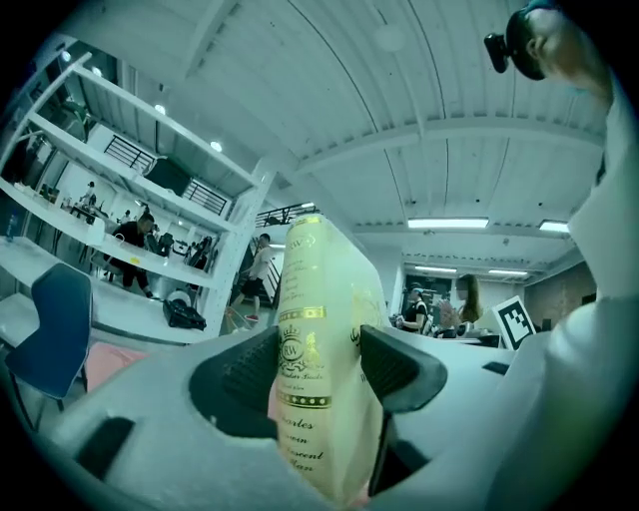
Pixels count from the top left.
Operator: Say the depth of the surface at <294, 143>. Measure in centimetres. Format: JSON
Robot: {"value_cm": 176.5}
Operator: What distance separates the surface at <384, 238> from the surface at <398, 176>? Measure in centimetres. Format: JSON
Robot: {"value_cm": 213.8}
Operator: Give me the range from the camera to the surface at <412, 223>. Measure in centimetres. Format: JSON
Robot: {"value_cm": 207.5}
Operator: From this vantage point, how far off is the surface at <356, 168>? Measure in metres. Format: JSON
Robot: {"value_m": 1.935}
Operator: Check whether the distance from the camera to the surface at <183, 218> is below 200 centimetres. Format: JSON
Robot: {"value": true}
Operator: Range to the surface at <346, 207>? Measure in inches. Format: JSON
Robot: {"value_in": 116.4}
